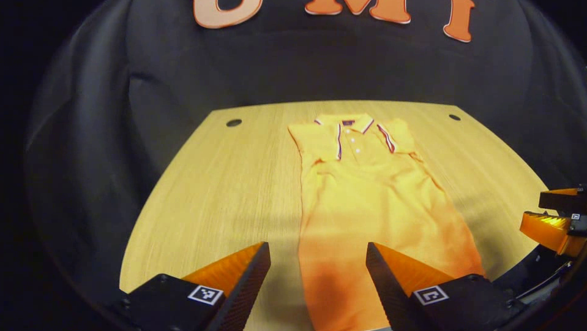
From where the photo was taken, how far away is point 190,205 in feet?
1.20

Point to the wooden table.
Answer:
(219, 201)

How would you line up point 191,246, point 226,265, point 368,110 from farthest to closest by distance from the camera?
point 368,110 > point 191,246 > point 226,265

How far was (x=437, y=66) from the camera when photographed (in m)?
0.51

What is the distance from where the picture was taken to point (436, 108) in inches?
24.60

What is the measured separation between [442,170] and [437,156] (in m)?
0.06

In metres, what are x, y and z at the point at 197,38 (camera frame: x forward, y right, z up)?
(0.499, -0.366, 0.506)

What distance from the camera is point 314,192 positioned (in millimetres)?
361

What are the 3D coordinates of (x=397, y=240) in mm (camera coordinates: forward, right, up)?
(253, 158, -135)

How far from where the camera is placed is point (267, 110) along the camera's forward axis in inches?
26.92

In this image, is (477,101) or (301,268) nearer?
(301,268)

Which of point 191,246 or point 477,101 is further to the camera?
point 477,101

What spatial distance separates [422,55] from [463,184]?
1.809ft

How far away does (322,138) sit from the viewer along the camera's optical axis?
501 millimetres

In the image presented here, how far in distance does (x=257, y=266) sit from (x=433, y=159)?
469 millimetres

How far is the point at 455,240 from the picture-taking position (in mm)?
220

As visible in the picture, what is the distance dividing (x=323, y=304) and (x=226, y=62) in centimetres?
78.2

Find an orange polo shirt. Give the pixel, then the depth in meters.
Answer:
(373,207), 0.313 meters

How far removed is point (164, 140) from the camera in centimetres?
75.2
